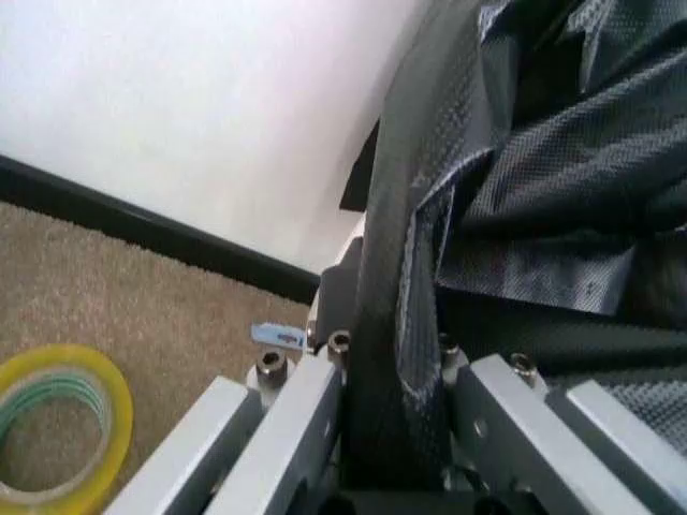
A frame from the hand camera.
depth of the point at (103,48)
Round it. about 30 centimeters
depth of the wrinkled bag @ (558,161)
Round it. about 14 centimeters
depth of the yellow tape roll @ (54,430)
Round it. about 32 centimeters
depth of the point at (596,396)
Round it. about 8 centimeters
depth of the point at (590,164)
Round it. about 14 centimeters
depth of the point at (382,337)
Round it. about 9 centimeters
